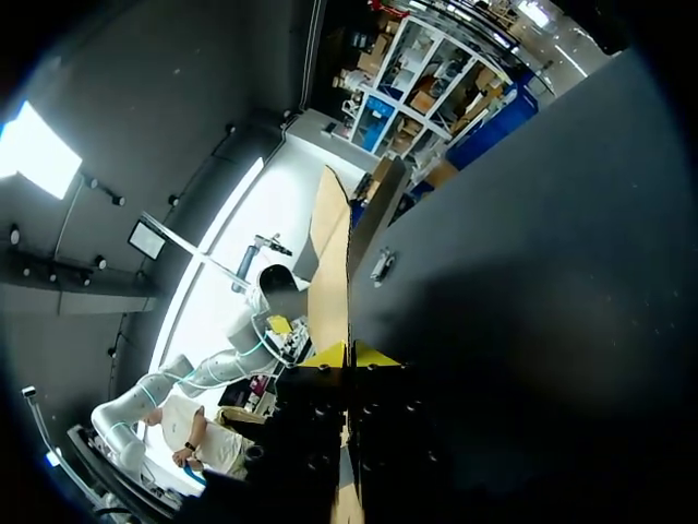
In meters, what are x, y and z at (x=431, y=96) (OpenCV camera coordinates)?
(0.861, -1.786, 1.898)

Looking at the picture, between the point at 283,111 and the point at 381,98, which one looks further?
the point at 283,111

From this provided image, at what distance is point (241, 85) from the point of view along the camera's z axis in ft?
8.143

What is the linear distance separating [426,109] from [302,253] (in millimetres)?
2526

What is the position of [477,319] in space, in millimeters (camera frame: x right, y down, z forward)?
(118, 54, 189)

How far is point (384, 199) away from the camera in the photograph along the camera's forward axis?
2.101 m

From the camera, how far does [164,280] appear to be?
2789 mm

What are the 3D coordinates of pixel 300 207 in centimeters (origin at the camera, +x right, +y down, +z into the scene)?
(-80.4, -85.8, 350.3)

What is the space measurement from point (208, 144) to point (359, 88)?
8.034ft

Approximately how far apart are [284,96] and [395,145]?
198.7cm

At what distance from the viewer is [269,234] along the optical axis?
10.973ft

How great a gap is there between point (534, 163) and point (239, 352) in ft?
2.090

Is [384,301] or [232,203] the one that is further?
[232,203]

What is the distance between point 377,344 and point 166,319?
146.80 inches

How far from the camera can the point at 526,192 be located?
192 millimetres

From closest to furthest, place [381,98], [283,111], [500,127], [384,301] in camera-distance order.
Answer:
[384,301] → [500,127] → [381,98] → [283,111]

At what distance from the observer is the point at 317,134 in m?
3.449

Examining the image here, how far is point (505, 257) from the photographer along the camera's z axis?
7.51 inches

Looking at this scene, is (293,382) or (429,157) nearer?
(293,382)

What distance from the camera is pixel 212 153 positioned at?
3019 mm

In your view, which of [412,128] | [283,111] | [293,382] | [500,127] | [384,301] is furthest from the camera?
[283,111]

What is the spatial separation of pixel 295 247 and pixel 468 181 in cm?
321.8

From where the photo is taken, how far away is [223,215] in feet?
9.627
